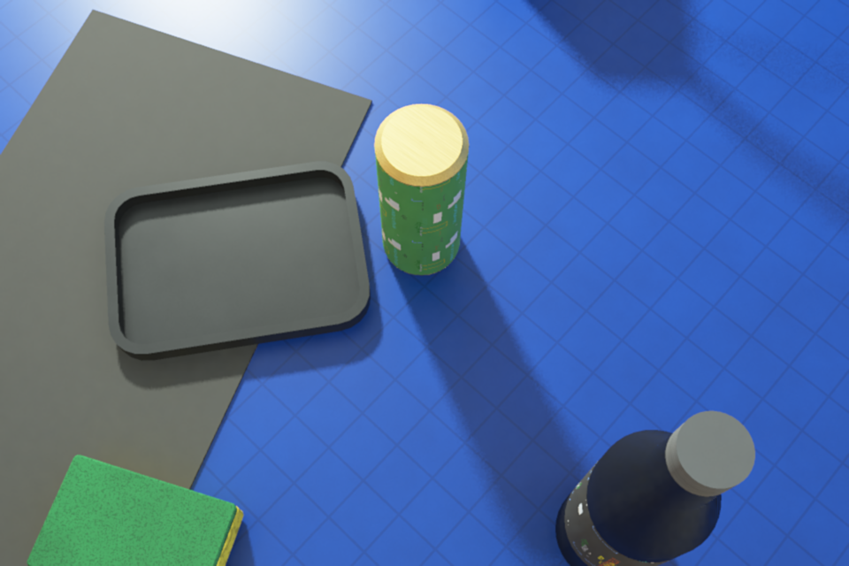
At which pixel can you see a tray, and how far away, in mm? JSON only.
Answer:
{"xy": [234, 261], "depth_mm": 631}

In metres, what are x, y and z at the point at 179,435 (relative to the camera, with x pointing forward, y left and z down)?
(0.588, 0.155, 0.096)

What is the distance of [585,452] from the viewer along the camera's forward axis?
588 millimetres

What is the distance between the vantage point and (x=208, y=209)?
25.43 inches

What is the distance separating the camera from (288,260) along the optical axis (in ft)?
2.072

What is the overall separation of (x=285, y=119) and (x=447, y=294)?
0.179m

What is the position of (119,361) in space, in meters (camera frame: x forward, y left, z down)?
(0.607, 0.198, 0.051)

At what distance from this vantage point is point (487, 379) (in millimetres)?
606

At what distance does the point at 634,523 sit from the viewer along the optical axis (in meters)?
0.419

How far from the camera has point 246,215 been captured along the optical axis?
644 millimetres

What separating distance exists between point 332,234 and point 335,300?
48 mm

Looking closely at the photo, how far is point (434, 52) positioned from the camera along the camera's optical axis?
704mm

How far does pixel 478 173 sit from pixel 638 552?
0.314 meters

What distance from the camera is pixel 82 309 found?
620mm

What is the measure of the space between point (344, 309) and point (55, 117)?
262 millimetres

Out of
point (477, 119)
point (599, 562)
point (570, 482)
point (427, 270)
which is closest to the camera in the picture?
point (599, 562)

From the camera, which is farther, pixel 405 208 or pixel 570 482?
pixel 570 482

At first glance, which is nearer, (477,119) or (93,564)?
(93,564)
